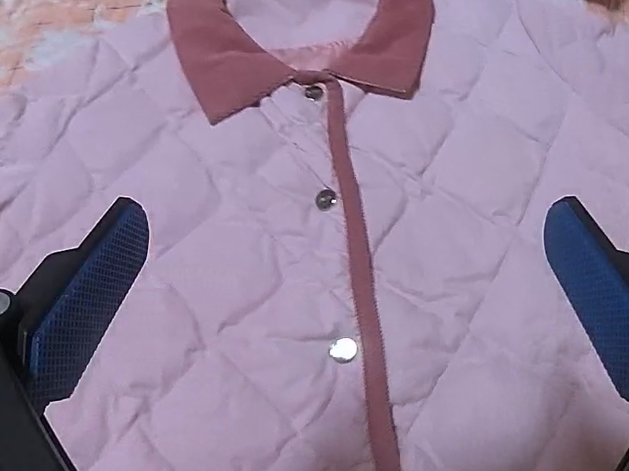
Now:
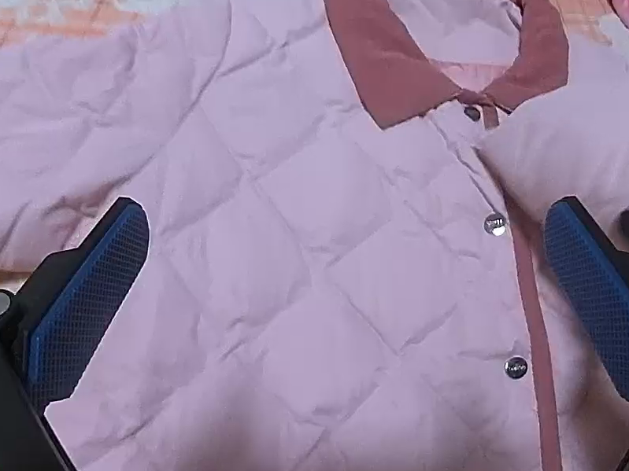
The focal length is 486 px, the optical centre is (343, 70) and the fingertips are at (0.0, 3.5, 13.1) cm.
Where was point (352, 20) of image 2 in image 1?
[187, 32]
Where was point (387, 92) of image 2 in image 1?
[216, 90]
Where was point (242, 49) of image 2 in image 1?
[100, 81]
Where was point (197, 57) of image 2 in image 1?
[66, 95]
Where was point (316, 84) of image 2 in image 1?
[159, 97]
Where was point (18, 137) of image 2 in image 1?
out of view
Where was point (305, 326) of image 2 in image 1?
[131, 311]
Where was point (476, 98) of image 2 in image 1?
[316, 77]
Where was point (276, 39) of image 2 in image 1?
[128, 65]
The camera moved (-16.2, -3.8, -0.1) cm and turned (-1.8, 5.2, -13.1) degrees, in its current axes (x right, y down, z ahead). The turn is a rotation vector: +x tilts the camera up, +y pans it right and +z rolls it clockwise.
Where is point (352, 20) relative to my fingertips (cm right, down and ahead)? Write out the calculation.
In image 1: (187, 32)
Lens distortion: small
Corrected for the turn = (187, 32) rotated by (1.8, -5.2, 13.1) degrees = (151, -26)
Disparity in x = 151 - 352 = -201 px
Pixels from centre = 151 - 343 = -192 px
Depth = (focal length × move right - pixels from centre × move ahead) / disparity = (486 × (-16.2) - (-192) × (-0.1)) / (-201) = (-7873.2 - 19.2) / (-201) = -7892.4 / (-201) = 39.3 cm
Right of the camera = (x - centre x) × depth / focal length = (352 - 343) × 39.3 / 486 = 0.7 cm
Down from the camera = (y - centre y) × depth / focal length = (20 - 70) × 39.3 / 486 = -4.0 cm
Offset = (right, down, depth) - fingertips = (0.7, -4.0, 39.3) - (0.0, 3.5, 13.1) = (0.7, -7.5, 26.2) cm
Is that point where the fingertips would close? no
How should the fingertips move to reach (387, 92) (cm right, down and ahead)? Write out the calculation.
In image 1: (216, 90)
Lens distortion: small
Corrected for the turn = (216, 90) rotated by (1.8, -5.2, 13.1) degrees = (168, 40)
Disparity in x = 168 - 387 = -219 px
Pixels from centre = 168 - 343 = -175 px
Depth = (focal length × move right - pixels from centre × move ahead) / disparity = (486 × (-16.2) - (-175) × (-0.1)) / (-219) = (-7873.2 - 17.5) / (-219) = -7890.7 / (-219) = 36.0 cm
Right of the camera = (x - centre x) × depth / focal length = (387 - 343) × 36.0 / 486 = 3.3 cm
Down from the camera = (y - centre y) × depth / focal length = (92 - 70) × 36.0 / 486 = 1.6 cm
Offset = (right, down, depth) - fingertips = (3.3, 1.6, 36.0) - (0.0, 3.5, 13.1) = (3.3, -1.9, 22.9) cm
Is that point where the fingertips would close? no
